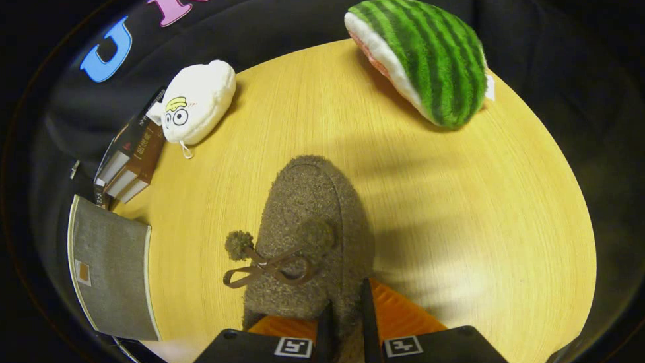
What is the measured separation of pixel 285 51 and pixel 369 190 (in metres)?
0.590

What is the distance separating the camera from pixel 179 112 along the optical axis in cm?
28.8

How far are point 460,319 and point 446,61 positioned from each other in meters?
0.246

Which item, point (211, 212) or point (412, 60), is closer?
point (412, 60)

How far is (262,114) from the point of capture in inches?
12.68

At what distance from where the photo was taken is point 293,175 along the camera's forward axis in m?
0.166

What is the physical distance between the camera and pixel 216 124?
0.368 metres

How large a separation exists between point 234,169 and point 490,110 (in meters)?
0.340

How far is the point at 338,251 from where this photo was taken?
0.398 feet

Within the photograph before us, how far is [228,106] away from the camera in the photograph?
359 millimetres

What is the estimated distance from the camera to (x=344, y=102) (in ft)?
0.886

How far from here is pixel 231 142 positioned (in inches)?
12.37

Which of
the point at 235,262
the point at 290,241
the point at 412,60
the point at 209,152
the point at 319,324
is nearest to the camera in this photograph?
the point at 319,324

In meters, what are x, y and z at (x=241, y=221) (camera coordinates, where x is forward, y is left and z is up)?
(0.228, 0.092, -0.049)

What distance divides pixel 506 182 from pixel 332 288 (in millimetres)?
184

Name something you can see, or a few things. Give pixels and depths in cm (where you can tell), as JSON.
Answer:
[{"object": "grey fabric storage box", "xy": [109, 274]}, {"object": "watermelon-slice plush", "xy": [430, 56], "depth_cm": 13.7}, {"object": "brown fuzzy shoe", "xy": [310, 214], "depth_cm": 13.6}, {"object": "round wooden table", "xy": [482, 214], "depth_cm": 14.5}]

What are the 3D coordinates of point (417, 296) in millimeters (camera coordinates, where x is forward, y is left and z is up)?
(133, -71, -102)

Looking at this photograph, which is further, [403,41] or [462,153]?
[462,153]
